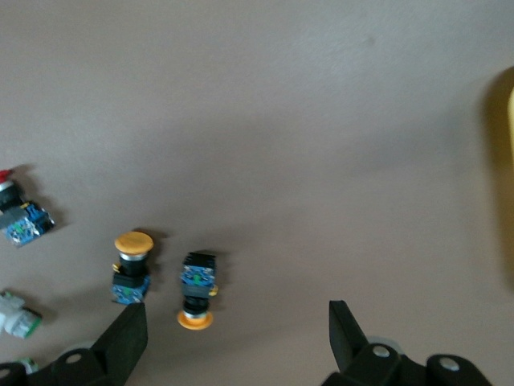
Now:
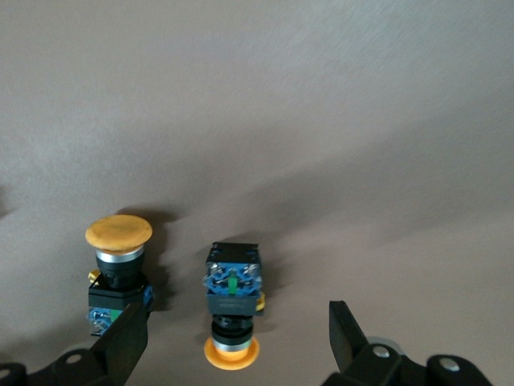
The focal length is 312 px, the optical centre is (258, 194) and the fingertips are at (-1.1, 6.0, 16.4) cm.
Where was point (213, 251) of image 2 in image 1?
[187, 258]
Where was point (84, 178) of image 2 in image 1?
[116, 208]
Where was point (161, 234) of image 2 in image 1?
[158, 245]
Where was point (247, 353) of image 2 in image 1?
[205, 320]
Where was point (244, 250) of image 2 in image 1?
[206, 259]
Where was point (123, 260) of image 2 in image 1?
[135, 260]
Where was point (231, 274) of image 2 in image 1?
[196, 273]
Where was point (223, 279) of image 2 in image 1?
[191, 275]
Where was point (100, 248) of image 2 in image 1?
[122, 252]
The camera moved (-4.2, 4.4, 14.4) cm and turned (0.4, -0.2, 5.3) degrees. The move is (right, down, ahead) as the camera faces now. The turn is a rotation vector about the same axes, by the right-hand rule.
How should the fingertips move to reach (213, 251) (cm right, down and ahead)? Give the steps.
Match in image 1: (187, 258)
Lens distortion: small
Without the rotation = (187, 258) rotated by (-0.4, 0.2, -5.3) degrees = (194, 266)
Disparity in x = 194 - 213 = -19 px
Pixels from centre = 194 - 258 = -64 px
Depth = (focal length * move right - pixels from centre * move ahead) / disparity = (312 * (-4.2) - (-64) * 14.4) / (-19) = (-1310.4 - (-921.6)) / (-19) = -388.8 / (-19) = 20.5 cm
Right of the camera = (x - centre x) * depth / focal length = (213 - 258) * 20.5 / 312 = -3.0 cm
Down from the camera = (y - centre y) * depth / focal length = (251 - 194) * 20.5 / 312 = 3.7 cm
From the fingertips = (right, down, depth) - fingertips = (-3.0, 3.7, 20.5) - (-1.1, 6.0, 16.4) = (-1.9, -2.3, 4.1) cm
Is that point where the fingertips would close? no
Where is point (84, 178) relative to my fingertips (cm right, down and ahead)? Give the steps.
Match in image 1: (116, 208)
Lens distortion: small
Without the rotation = (116, 208) rotated by (-0.4, 0.2, -5.3) degrees = (119, 223)
Disparity in y = 223 - 178 = 45 px
Pixels from centre = 223 - 194 = 29 px
Depth = (focal length * move down - pixels from centre * move ahead) / disparity = (312 * 4.4 - 29 * 14.4) / 45 = (1372.8 - 417.6) / 45 = 955.2 / 45 = 21.2 cm
Right of the camera ≈ -12.0 cm
Down from the camera ≈ -1.1 cm
From the fingertips = (right, down, depth) - fingertips = (-12.0, -1.1, 21.2) - (-1.1, 6.0, 16.4) = (-10.9, -7.1, 4.8) cm
Is that point where the fingertips would close? no
